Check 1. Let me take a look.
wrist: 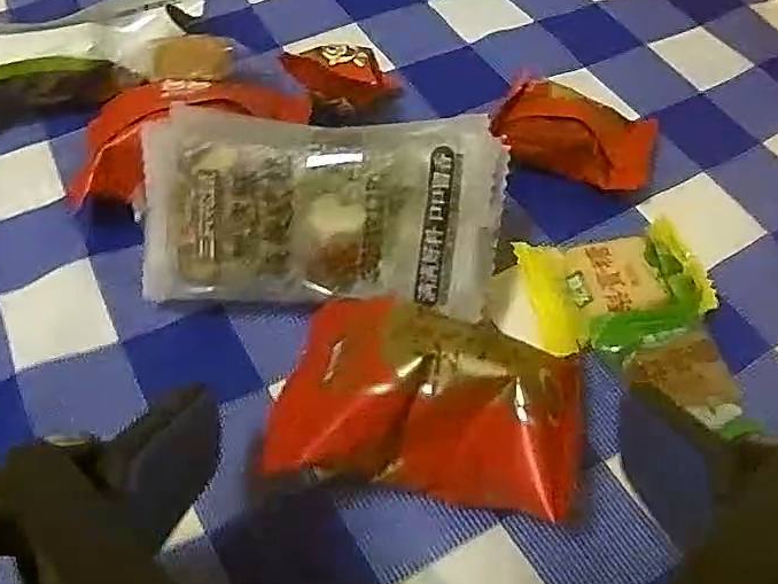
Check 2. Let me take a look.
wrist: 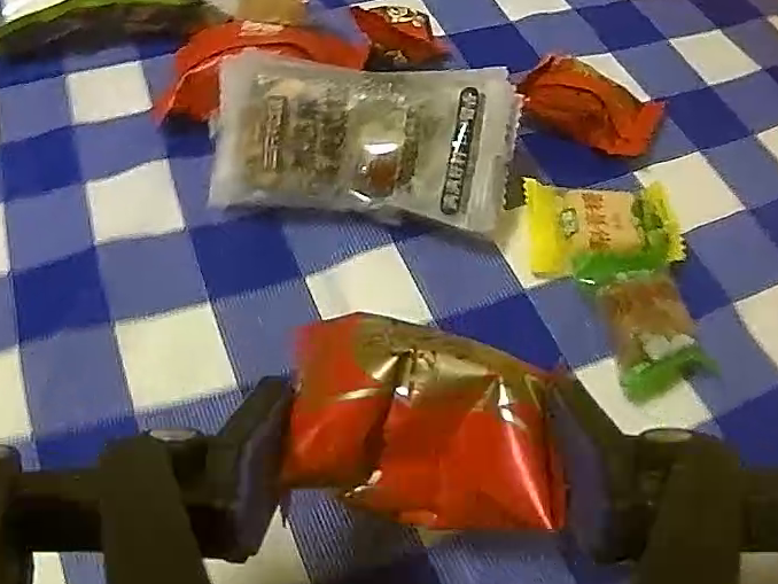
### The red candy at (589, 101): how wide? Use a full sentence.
From the image, the width of the red candy at (589, 101) is estimated at 2.3 centimeters.

